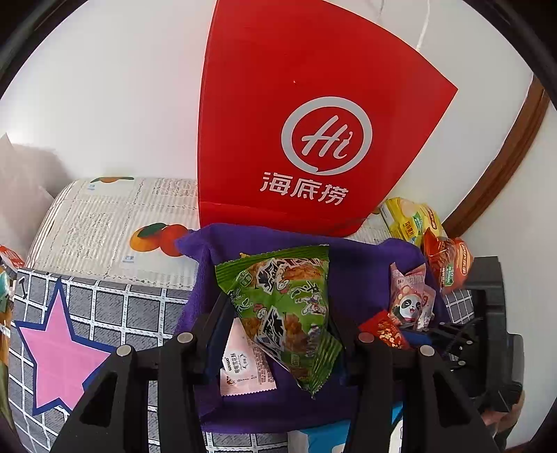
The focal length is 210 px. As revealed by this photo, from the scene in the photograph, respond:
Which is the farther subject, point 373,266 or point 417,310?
point 373,266

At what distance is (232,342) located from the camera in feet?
0.556

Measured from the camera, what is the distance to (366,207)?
0.825 feet

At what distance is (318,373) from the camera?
8.4 cm

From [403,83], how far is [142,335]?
0.332 metres

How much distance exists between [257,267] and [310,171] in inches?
5.03

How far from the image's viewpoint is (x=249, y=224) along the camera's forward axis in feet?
0.843

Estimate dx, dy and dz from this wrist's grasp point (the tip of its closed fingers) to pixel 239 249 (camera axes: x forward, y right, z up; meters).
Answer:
(0.106, -0.039, 0.026)

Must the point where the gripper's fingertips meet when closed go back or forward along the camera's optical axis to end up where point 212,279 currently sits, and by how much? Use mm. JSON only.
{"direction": "forward", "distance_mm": 73}

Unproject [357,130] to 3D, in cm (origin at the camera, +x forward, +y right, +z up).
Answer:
(16.0, 7.3, 9.8)

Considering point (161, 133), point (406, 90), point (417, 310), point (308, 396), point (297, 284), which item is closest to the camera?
point (297, 284)

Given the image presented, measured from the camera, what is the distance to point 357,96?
13.2cm

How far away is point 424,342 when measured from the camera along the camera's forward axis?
0.174 metres

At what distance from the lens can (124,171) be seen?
0.277m

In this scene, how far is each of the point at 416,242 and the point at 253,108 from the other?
1.091ft

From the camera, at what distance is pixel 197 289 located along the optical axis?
183 mm

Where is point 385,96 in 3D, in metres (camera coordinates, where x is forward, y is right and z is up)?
(0.129, 0.093, 0.121)

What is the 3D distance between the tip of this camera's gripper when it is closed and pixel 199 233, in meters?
0.125

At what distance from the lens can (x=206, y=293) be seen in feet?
0.615

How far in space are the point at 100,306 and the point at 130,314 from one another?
40 mm

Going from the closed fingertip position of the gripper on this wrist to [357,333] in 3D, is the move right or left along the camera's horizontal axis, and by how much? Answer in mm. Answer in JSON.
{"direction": "right", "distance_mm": 35}

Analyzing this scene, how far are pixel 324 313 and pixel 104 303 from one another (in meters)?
0.222

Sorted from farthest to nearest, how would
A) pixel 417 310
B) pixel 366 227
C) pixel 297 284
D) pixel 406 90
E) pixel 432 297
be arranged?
pixel 366 227, pixel 417 310, pixel 432 297, pixel 406 90, pixel 297 284

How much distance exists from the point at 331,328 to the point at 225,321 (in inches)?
1.96

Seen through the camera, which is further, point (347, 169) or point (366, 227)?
point (366, 227)

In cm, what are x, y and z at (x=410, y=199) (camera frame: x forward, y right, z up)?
(42.4, 32.1, 10.0)

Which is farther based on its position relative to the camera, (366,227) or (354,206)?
(366,227)
